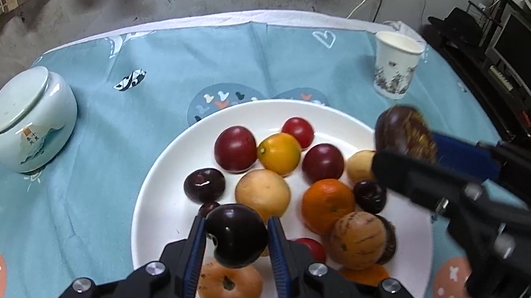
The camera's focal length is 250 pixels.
[INFO] farther object (the white plate | the brown fruit at pixel (403,135)): the white plate
[INFO] farther object (the yellow fruit at pixel (279,154) | the striped tan fruit at pixel (357,240)): the yellow fruit
[INFO] farther object (the printed paper cup | the mandarin): the printed paper cup
[INFO] farther object (the pale green lidded jar | the dark glossy plum): the pale green lidded jar
[INFO] distance from the white plate at pixel (163,210) to the pale green lidded jar at pixel (30,121): 178 mm
[INFO] the dark glossy plum width, estimated: 26 mm
[INFO] the yellow fruit at pixel (279,154) width (real): 38 mm
